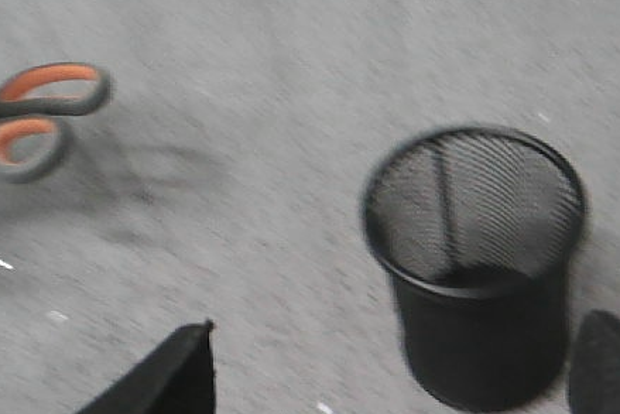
How far do I need to slide sideways to line up with the scissors, in centimeters? 19.3 cm left, approximately.
Teleop check — nudging the hand 11 cm forward, would it still be short of the bucket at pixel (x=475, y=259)? Yes
how much to nudge the hand left or right for the bucket
Give it in centimeters. 4.3 cm right.
